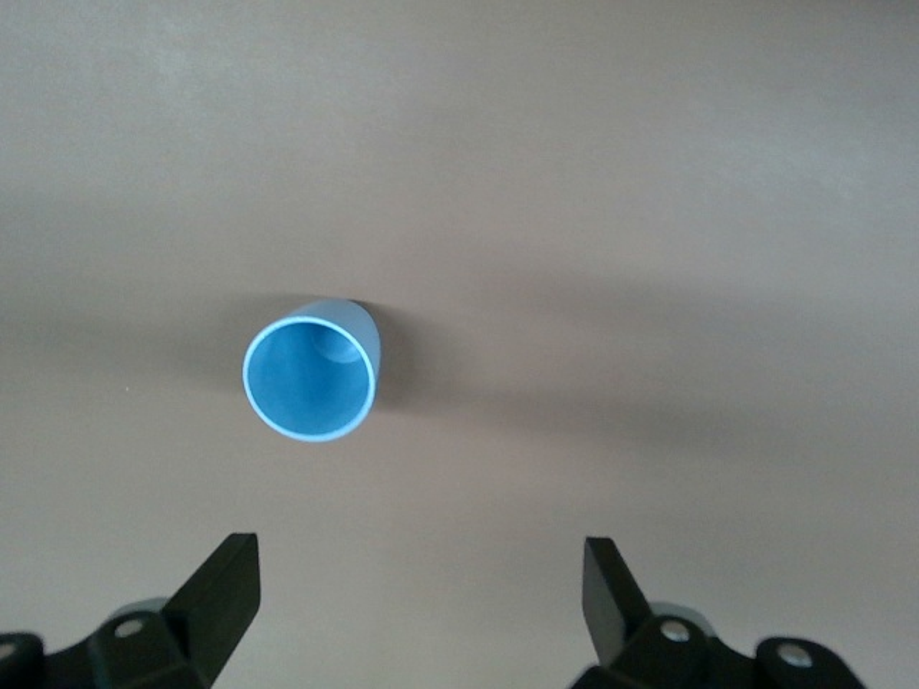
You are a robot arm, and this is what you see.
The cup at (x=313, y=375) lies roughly 0.27 meters from the fingertips.
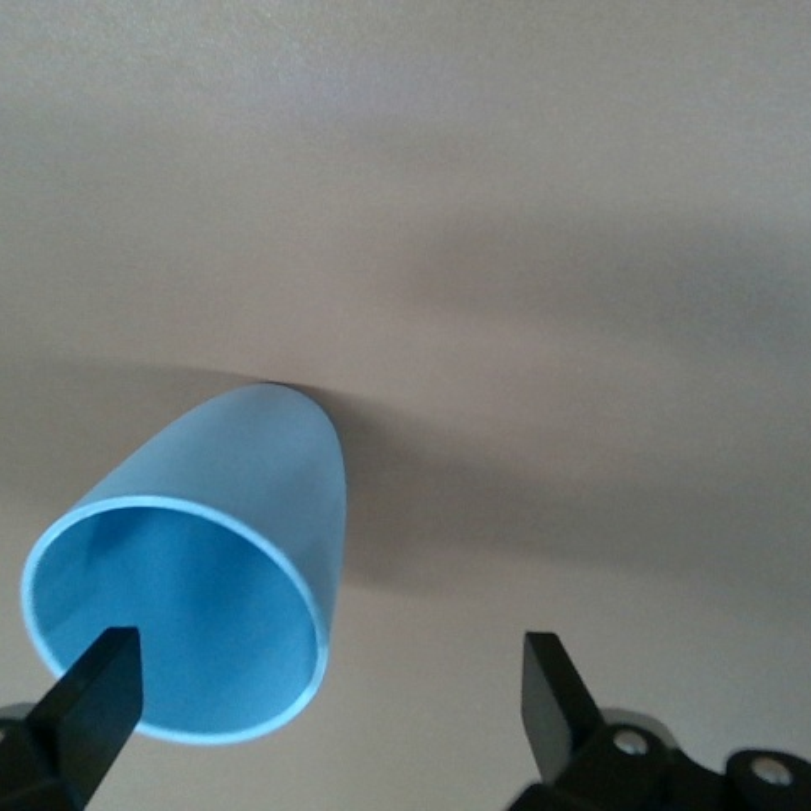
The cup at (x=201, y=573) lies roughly 0.08 meters from the fingertips.
